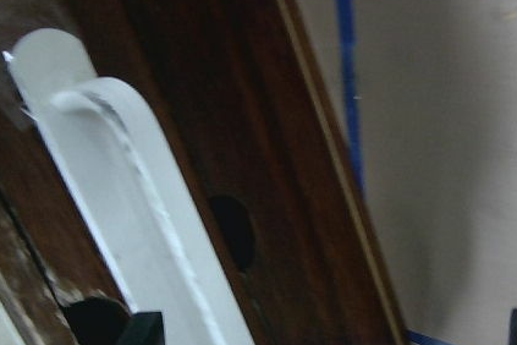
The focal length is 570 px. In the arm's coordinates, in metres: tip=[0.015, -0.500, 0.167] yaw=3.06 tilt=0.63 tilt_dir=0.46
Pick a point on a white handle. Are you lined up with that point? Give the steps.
White handle: pixel (104, 137)
Going straight down, the gripper lands at: (506, 108)
Error right in the image ~ -0.100 m
Error up in the image ~ 0.027 m (measured in the arm's xy plane; from this camera angle, the point appears below the landing spot)
Image right, in the arm's axes = (cos(yaw), sin(yaw)) = (cos(3.06), sin(3.06)) = (-0.997, 0.082)
Image up, in the arm's axes = (-sin(yaw), cos(yaw)) = (-0.082, -0.997)
Move = error right * image right + error up * image up = -0.100 * (-0.997, 0.082) + 0.027 * (-0.082, -0.997) = (0.097, -0.035) m
Target = tip + move = (0.015, -0.500) + (0.097, -0.035) = (0.112, -0.535) m
Length of the move = sqrt(0.097**2 + (-0.035)**2) = 0.103 m
Lined up (within 0.02 m)? 0.103 >= 0.02, so no
